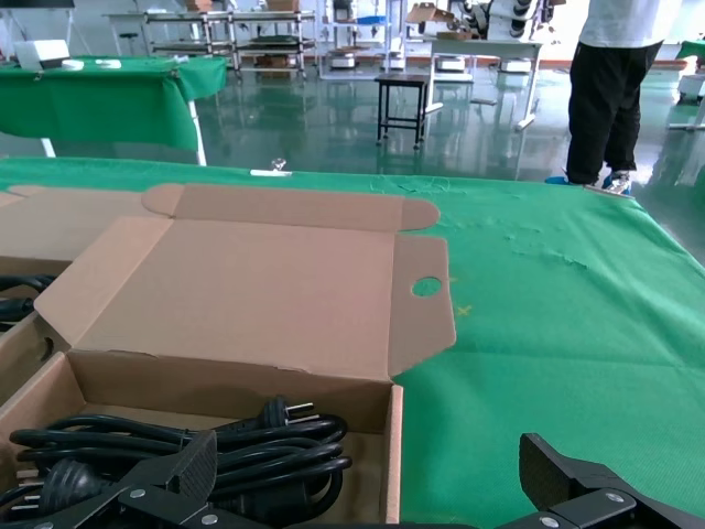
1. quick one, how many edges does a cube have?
A cube has 12 edges.
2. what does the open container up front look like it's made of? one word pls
Cardboard
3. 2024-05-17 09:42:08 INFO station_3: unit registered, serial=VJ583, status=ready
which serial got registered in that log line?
The registered serial is VJ583.
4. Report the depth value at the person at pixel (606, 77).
About 181 cm.
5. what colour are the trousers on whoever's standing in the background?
Black
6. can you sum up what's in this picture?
Black power cables sit in an open cardboard box on a green-covered table, with gripper jaws at the bottom edge and a person standing in a workshop behind.
